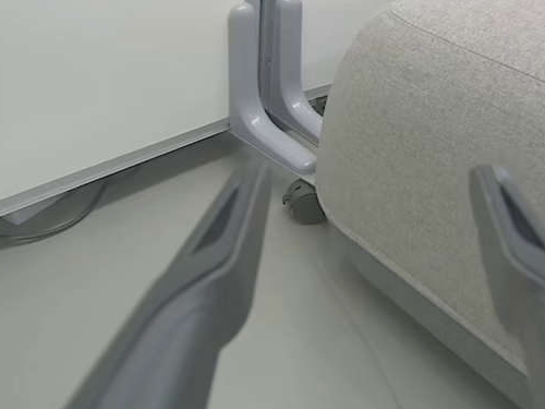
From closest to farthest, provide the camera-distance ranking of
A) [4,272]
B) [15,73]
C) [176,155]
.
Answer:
1. [15,73]
2. [4,272]
3. [176,155]

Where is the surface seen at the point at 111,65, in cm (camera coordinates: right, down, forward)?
(-17.2, -15.3, 61.6)

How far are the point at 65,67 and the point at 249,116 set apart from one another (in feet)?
0.83

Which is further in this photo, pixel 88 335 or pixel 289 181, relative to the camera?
pixel 289 181

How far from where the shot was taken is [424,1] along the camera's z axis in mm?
435

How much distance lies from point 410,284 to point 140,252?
342mm

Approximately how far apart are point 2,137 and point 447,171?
44.7cm

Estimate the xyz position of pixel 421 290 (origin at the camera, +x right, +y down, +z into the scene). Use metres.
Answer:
(0.132, 0.077, 0.467)

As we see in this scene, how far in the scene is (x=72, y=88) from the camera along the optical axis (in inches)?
23.77

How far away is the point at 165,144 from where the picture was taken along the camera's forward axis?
72.3 cm

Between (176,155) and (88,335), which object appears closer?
(88,335)

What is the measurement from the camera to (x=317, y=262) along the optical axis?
0.67 m

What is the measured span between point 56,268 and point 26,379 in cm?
13.7

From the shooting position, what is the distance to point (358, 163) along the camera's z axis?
0.48 metres

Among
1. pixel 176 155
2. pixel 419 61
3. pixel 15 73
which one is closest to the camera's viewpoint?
pixel 419 61

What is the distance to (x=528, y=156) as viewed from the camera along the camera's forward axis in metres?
0.34

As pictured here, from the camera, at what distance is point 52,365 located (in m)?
0.57

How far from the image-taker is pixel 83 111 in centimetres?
62.7

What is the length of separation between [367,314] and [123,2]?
427 millimetres

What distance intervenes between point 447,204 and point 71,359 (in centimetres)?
39.1

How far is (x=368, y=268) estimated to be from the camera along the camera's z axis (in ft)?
1.79

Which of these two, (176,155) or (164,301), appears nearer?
(164,301)

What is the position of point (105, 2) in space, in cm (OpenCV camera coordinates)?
(-17.0, -20.9, 57.2)
